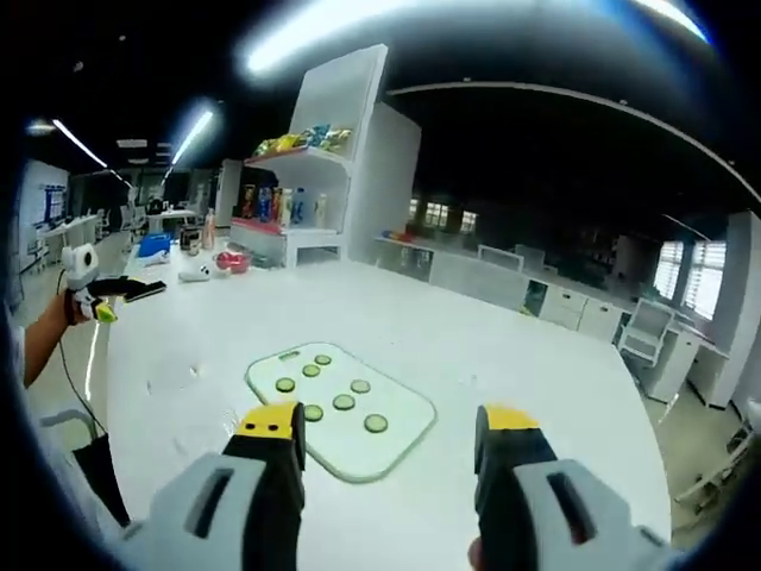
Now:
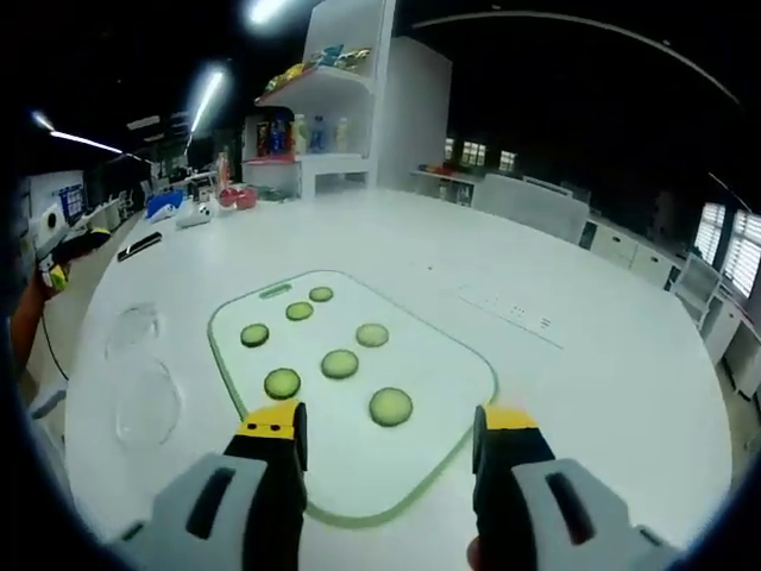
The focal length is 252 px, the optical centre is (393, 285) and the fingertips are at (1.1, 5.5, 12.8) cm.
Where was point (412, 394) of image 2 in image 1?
[387, 417]
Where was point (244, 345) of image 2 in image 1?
[279, 391]
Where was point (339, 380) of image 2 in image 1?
[345, 410]
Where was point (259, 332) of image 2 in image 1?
[288, 383]
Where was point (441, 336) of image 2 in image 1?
[403, 387]
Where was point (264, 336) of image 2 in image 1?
[292, 385]
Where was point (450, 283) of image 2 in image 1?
[409, 353]
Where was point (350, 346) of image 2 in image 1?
[348, 392]
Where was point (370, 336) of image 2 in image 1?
[359, 387]
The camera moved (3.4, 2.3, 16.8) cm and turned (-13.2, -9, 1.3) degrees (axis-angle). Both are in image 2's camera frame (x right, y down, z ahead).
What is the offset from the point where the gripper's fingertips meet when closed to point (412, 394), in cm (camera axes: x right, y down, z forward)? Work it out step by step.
Match in image 1: (387, 417)
Lens distortion: too large to triangulate
Depth by eye: about 18.7 cm
Right of the camera: about 1.5 cm
Down from the camera: about 8.7 cm
From the fingertips = (right, down, depth) - fingertips = (1.5, 8.7, 18.7) - (1.1, 5.5, 12.8) = (0.4, 3.2, 5.9) cm
Between the fingers? no
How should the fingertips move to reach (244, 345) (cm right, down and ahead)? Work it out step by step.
Match in image 1: (279, 391)
Lens distortion: significant, but it mostly cancels in the depth
Corrected for the turn = (279, 391) rotated by (13.2, 9, -1.3) degrees = (331, 326)
Shift in x = 331 - 244 = 87 px
Pixels from centre = 331 - 393 = -62 px
Depth = (focal length * move right - pixels from centre * move ahead) / shift = (252 * 3.4 - (-62) * 16.8) / 87 = (856.8 - (-1041.6)) / 87 = 1898.4 / 87 = 21.8 cm
Right of the camera: about -15.2 cm
Down from the camera: about 6.1 cm
From the fingertips = (right, down, depth) - fingertips = (-15.2, 6.1, 21.8) - (1.1, 5.5, 12.8) = (-16.3, 0.6, 9.0) cm
Between the fingers? no
